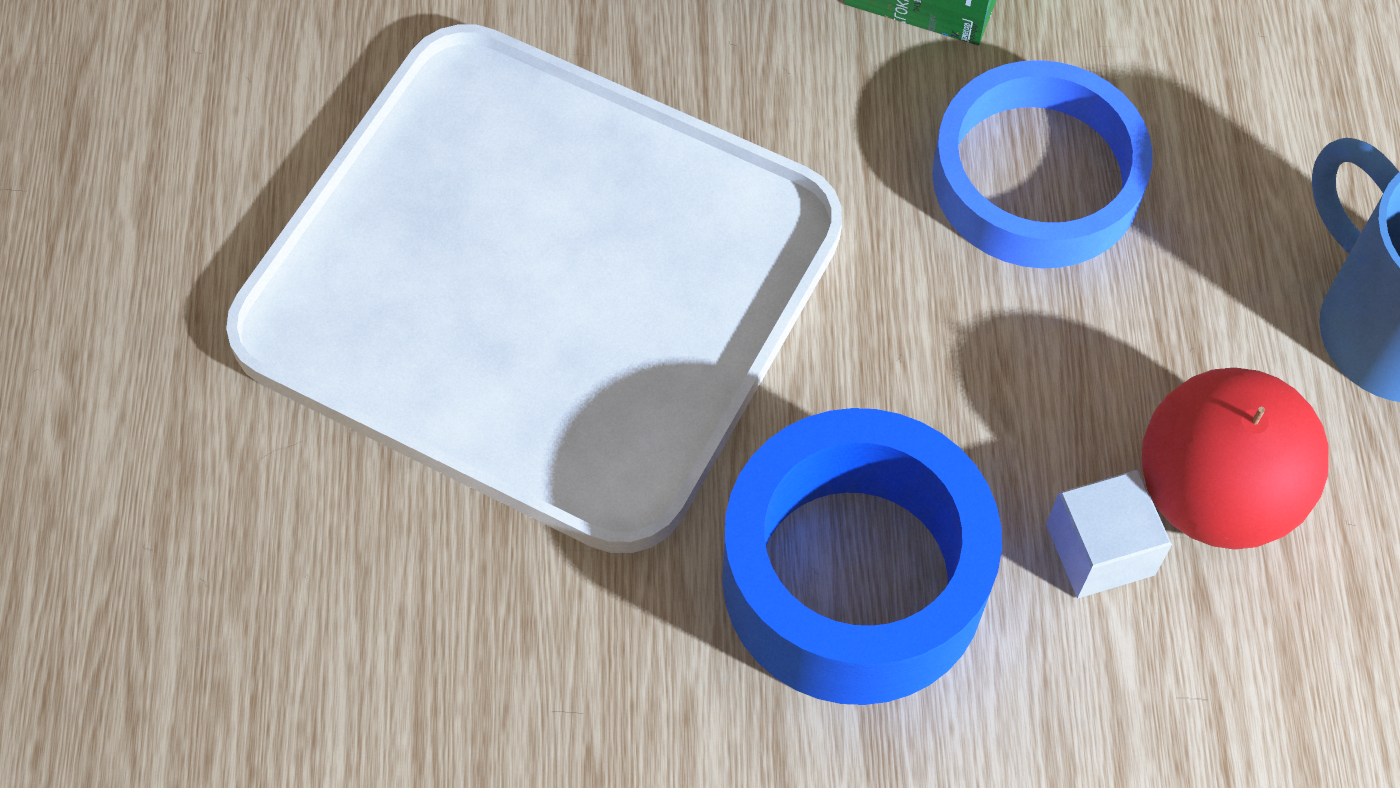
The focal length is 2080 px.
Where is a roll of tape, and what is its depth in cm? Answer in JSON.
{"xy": [1066, 98], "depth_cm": 93.2}
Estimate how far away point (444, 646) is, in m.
0.824
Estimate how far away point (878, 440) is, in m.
0.813
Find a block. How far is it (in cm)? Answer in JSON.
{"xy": [1108, 533], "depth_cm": 81.2}
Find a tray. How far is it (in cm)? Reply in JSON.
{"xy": [539, 285], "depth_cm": 89.5}
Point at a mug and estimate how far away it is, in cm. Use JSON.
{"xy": [1365, 274], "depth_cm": 83.5}
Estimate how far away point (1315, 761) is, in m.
0.806
